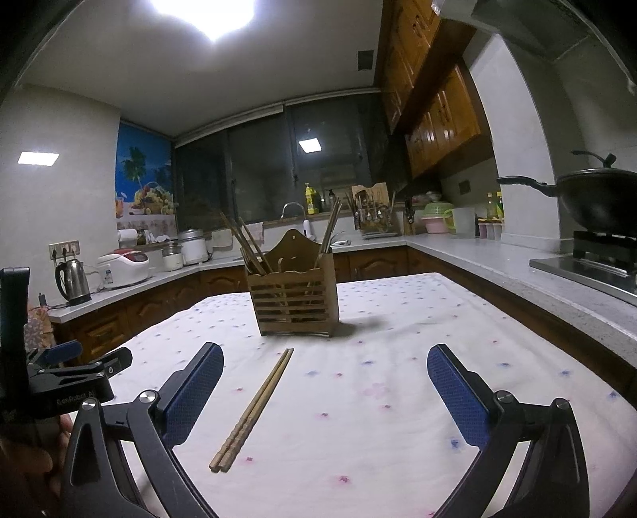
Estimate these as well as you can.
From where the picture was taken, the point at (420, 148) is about one hundred fifty-four centimetres away.
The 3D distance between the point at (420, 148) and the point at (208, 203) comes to two hundred five centimetres.
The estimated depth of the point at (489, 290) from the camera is forty-seven centimetres.
